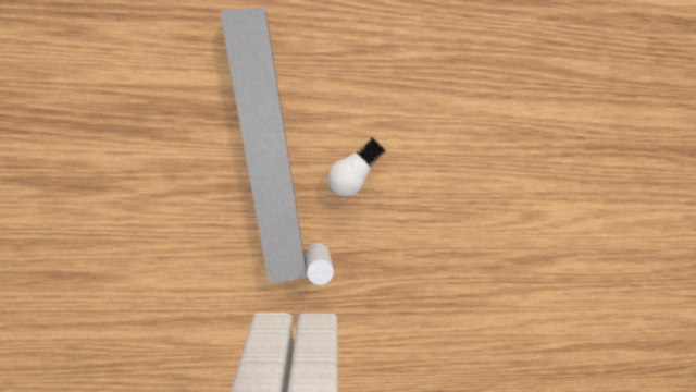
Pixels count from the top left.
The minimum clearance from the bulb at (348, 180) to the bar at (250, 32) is 22 mm.
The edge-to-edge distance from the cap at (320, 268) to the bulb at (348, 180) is 37 mm.
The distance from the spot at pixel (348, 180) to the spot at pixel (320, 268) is 55 mm.
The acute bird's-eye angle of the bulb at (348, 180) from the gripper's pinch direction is 46 degrees.
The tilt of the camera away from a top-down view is 14 degrees.
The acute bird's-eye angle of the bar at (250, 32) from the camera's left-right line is 83 degrees.
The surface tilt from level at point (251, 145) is 0 degrees.
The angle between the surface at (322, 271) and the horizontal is 0 degrees.
